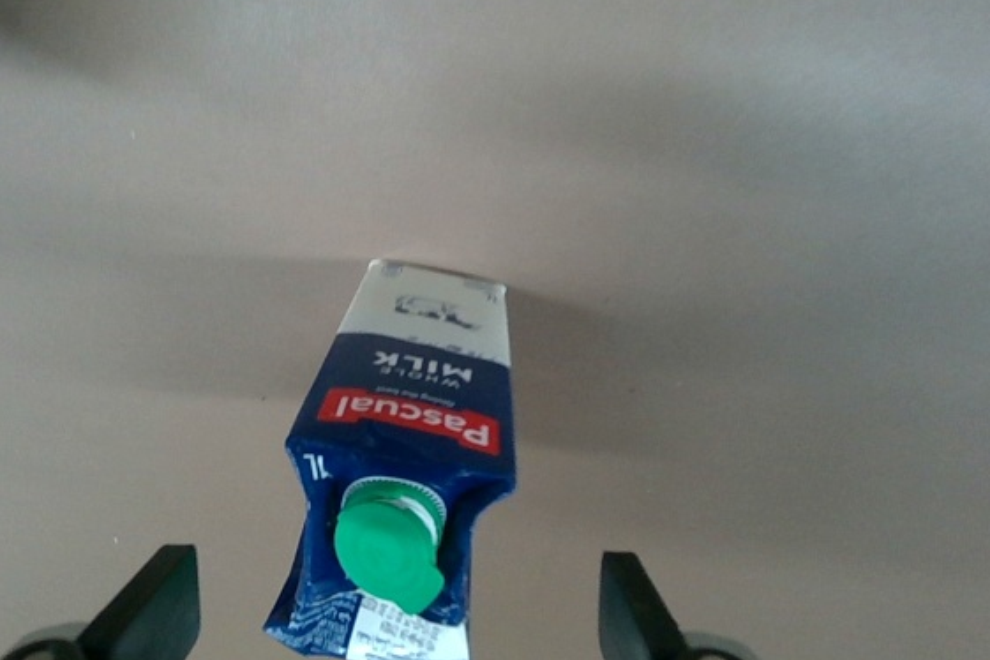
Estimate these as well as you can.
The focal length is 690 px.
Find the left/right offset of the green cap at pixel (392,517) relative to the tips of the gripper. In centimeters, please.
0.4 left

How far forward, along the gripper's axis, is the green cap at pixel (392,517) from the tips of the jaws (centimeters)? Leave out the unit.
2.6

